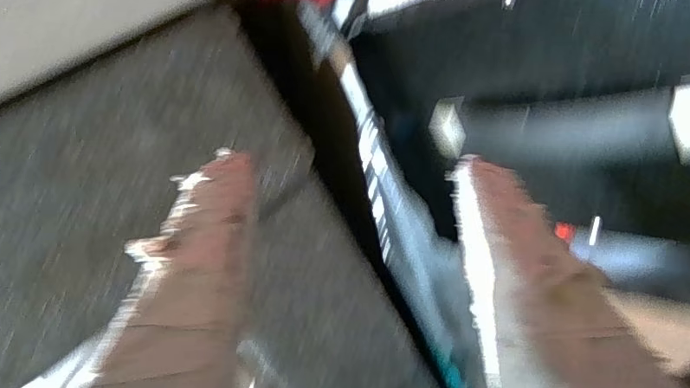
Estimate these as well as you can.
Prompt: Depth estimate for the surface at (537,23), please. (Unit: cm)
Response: It's about 29.4 cm away.

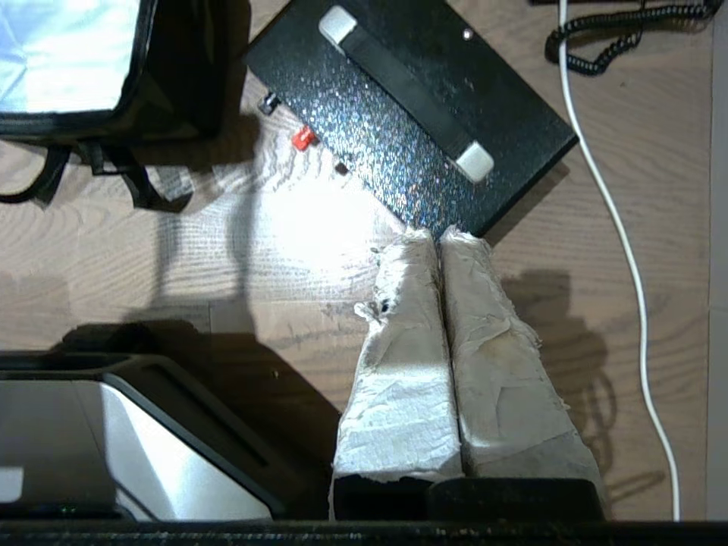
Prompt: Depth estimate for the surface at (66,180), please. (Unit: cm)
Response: It's about 62.8 cm away.

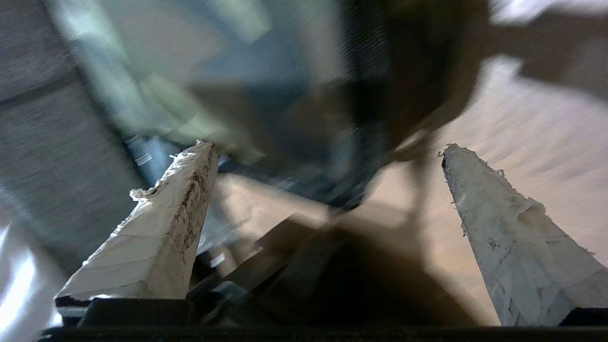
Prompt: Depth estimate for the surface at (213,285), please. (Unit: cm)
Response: It's about 45.4 cm away.

